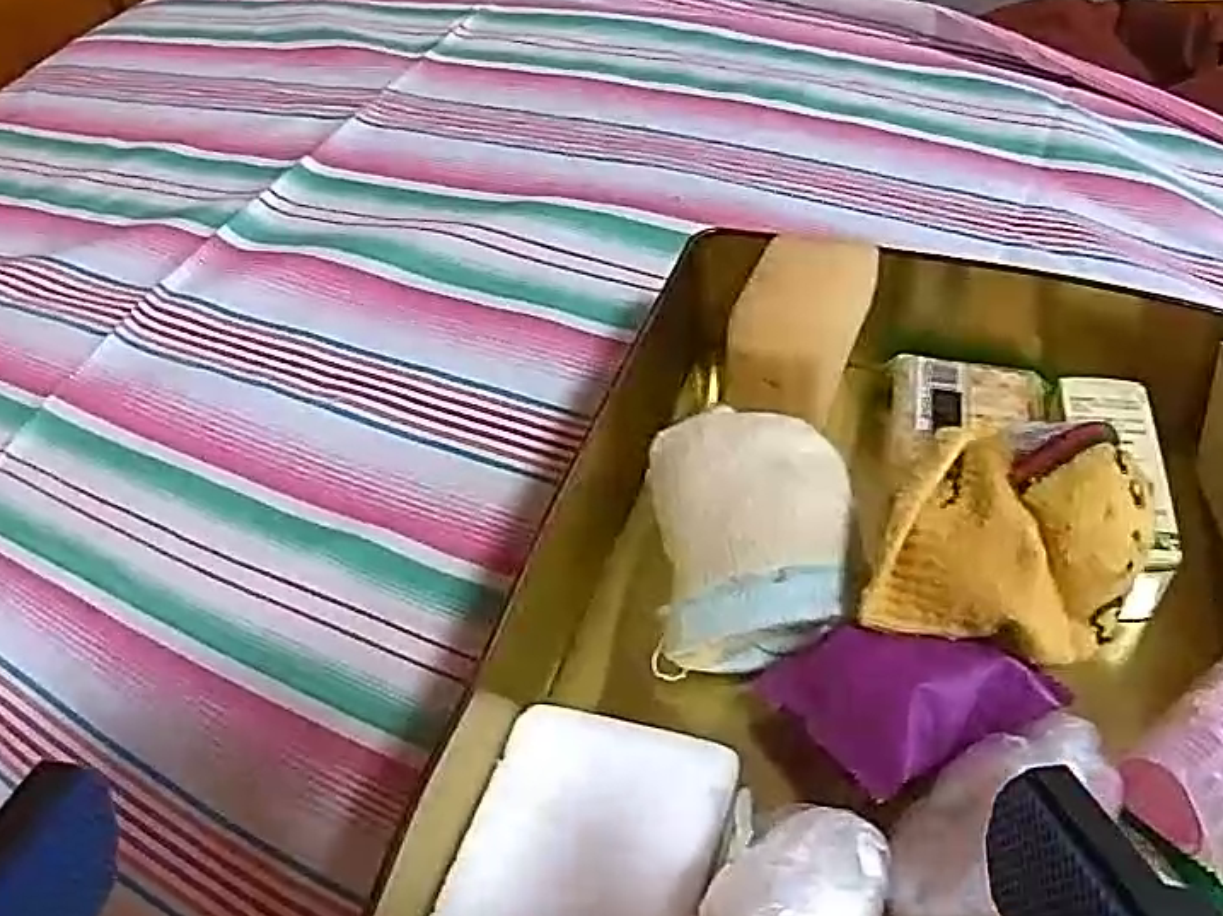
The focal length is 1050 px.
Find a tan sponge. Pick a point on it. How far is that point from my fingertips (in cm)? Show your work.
Where the fingertips would meet: at (545, 733), depth ≈ 13.1 cm
Tan sponge: at (804, 319), depth ≈ 29.9 cm
Forward = object depth − fingertip depth = 29.9 − 13.1 = 16.8 cm
Right of the fingertips ≈ 7.6 cm
Down from the fingertips ≈ -7.6 cm
Straight-line distance = √(forward² + right² + down²) = √(16.8² + 7.6² + (-7.6)²) = 19.9 cm
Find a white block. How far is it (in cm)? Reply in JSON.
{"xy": [565, 908], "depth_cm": 22.2}
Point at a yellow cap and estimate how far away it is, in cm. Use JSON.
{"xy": [1017, 533], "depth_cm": 22.6}
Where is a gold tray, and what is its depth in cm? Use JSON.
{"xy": [608, 464], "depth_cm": 29.4}
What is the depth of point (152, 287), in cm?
43.6
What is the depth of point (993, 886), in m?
0.104
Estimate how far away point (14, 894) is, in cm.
8.2
